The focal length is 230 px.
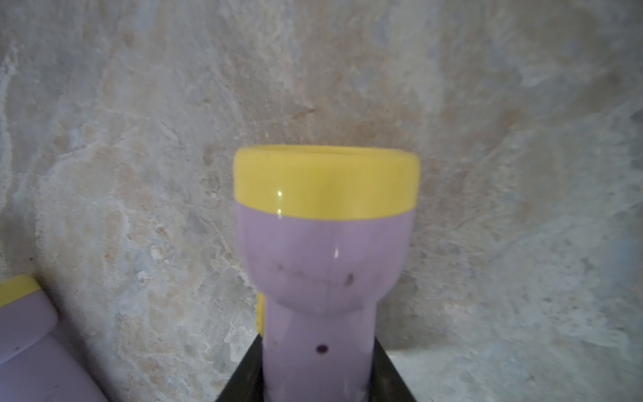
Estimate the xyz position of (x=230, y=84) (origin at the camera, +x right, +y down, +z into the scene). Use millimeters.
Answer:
(-32, -48, 90)

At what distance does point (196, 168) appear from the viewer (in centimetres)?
10.1

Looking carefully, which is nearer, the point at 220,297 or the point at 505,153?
the point at 505,153

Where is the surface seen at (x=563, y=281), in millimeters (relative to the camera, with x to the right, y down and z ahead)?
(89, 22, 79)

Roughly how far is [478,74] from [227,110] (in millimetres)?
90

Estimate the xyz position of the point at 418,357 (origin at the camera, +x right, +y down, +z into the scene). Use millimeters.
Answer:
(46, 58, 97)

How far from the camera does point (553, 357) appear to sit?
0.085 metres

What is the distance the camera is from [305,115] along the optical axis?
3.37 inches

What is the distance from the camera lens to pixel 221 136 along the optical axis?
95 millimetres

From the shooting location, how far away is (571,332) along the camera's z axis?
8.2 centimetres

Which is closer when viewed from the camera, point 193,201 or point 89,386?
point 193,201

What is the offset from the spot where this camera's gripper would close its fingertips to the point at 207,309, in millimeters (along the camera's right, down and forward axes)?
(-55, -4, 23)

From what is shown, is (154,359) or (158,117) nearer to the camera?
(158,117)

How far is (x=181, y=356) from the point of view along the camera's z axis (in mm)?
130

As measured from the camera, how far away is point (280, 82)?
3.36 inches

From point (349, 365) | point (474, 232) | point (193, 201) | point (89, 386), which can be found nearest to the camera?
point (349, 365)

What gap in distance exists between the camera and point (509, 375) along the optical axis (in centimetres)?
9.0

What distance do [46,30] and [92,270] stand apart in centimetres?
11.3

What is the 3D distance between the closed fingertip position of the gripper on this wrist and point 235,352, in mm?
51

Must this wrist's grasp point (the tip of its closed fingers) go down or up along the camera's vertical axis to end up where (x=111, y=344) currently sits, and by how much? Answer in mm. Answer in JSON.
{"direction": "down", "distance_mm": 27}

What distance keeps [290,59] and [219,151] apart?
0.045 metres

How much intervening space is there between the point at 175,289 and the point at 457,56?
15.4 centimetres

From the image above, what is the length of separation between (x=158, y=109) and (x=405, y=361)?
5.93 inches

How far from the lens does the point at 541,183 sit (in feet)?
0.243

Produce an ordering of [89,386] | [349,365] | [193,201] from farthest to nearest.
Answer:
[89,386] → [193,201] → [349,365]

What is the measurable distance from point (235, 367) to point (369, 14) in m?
0.159

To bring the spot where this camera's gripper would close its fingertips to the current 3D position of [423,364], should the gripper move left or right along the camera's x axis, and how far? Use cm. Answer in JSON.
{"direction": "right", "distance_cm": 4.8}
